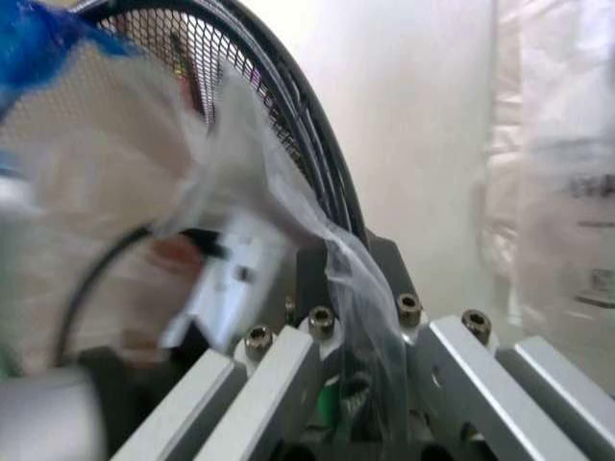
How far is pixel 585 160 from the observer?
10.90 inches

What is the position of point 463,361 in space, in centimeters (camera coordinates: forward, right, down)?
(7.0, 3.6, 2.2)

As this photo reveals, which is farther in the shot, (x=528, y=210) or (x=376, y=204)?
(x=376, y=204)

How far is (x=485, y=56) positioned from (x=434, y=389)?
39.4 centimetres

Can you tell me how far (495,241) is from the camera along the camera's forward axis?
15.45 inches

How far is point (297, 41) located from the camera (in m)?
0.548

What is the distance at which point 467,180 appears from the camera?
428 millimetres

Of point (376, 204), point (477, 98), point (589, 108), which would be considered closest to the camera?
point (589, 108)

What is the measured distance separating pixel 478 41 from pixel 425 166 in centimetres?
13.8

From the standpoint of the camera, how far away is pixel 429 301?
20.77 inches

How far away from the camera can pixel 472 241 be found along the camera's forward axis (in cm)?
45.1

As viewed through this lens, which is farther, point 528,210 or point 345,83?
point 345,83

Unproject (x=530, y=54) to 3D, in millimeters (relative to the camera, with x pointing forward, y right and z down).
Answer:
(314, 231, -139)

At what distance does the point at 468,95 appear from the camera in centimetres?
39.6

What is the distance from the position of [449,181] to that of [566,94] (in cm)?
16.6

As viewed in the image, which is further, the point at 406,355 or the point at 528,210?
the point at 528,210

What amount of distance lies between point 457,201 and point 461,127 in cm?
7.9

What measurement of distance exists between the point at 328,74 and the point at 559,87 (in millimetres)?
325

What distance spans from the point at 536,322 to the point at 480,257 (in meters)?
0.136

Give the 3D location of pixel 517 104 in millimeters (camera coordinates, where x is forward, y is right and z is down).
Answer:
(334, 230, -106)

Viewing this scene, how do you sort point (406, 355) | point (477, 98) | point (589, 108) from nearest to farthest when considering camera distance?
point (406, 355)
point (589, 108)
point (477, 98)

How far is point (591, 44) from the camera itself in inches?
10.73

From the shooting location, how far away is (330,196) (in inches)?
4.82
